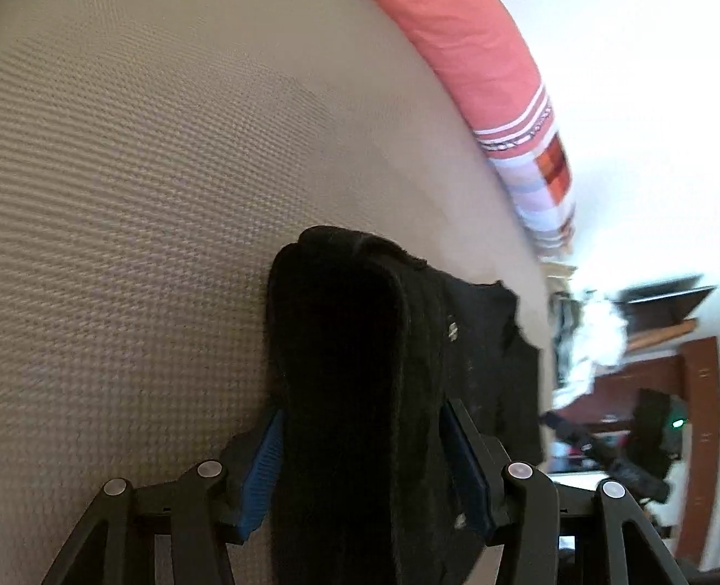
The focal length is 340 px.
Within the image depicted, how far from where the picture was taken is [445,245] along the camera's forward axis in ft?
0.965

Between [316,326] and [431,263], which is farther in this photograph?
[431,263]

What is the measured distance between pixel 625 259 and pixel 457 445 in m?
1.413

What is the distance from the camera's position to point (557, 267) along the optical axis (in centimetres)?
118.1

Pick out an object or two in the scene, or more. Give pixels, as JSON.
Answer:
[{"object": "black pants", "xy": [357, 438]}]

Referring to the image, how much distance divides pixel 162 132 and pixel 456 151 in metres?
0.368

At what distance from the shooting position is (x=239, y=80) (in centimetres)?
13.2

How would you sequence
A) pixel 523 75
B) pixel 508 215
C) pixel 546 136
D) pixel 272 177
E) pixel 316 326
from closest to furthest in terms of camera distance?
pixel 316 326 → pixel 272 177 → pixel 523 75 → pixel 546 136 → pixel 508 215

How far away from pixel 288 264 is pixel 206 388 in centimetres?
5.4

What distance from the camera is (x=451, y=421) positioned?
0.097 meters

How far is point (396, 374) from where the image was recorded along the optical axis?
104 millimetres

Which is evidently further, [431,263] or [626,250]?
[626,250]

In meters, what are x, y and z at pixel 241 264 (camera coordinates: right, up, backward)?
(-0.045, 0.011, -0.123)

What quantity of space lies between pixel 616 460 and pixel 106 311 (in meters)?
0.367

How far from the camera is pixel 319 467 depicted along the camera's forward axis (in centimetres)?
10.9

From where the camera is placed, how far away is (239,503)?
0.062 metres

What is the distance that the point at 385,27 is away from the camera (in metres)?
0.302

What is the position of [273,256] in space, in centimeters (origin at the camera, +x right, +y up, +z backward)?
(-3.6, 1.5, -13.7)
